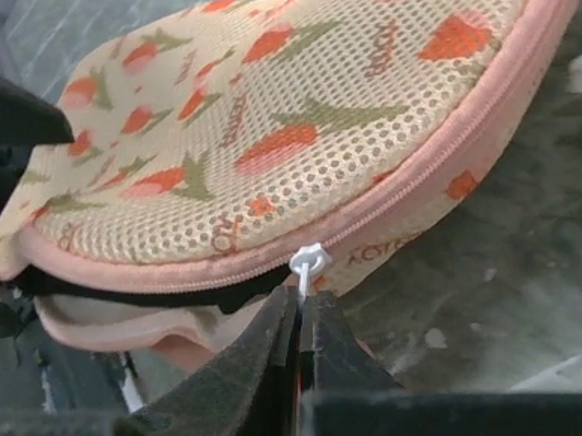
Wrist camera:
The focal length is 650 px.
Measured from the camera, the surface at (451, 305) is 217 mm away.
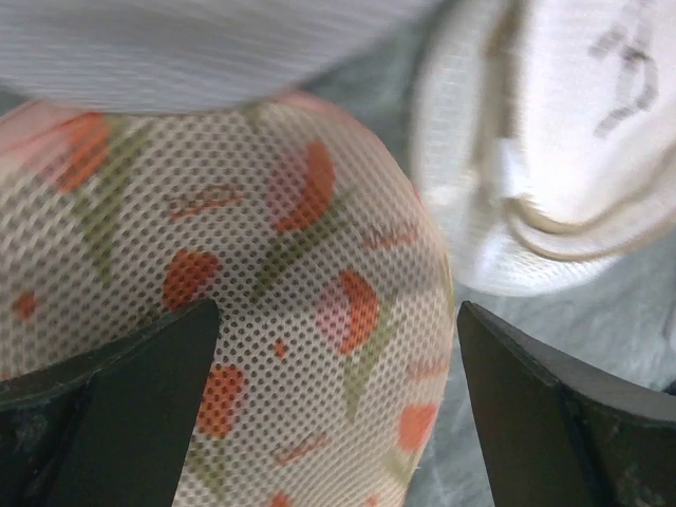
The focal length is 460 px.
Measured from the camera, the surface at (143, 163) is 134 mm away.
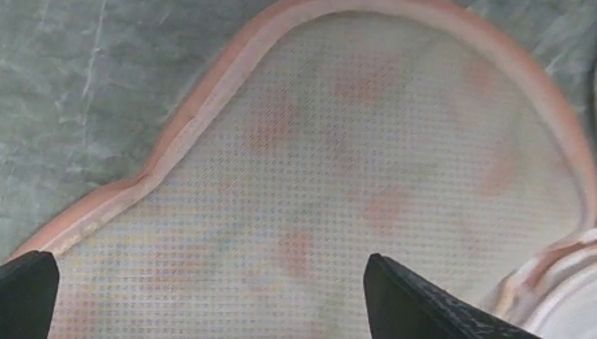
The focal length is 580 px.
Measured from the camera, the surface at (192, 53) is 248 mm away.
